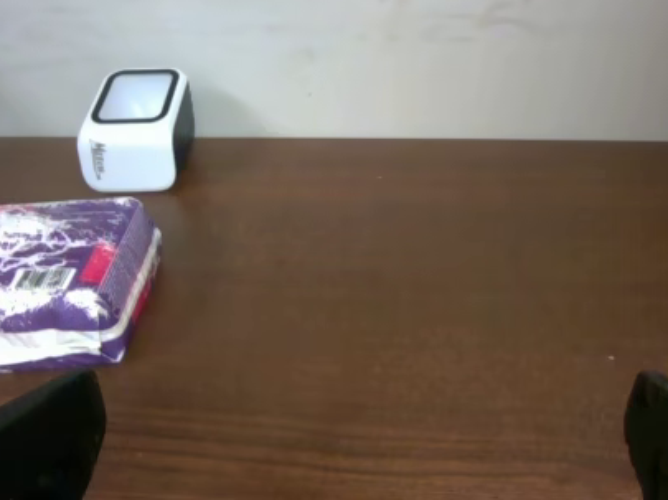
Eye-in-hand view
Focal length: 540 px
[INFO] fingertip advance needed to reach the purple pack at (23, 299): 6.9 inches.
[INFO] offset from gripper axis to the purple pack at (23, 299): Left: 7.5 inches / down: 4.1 inches.
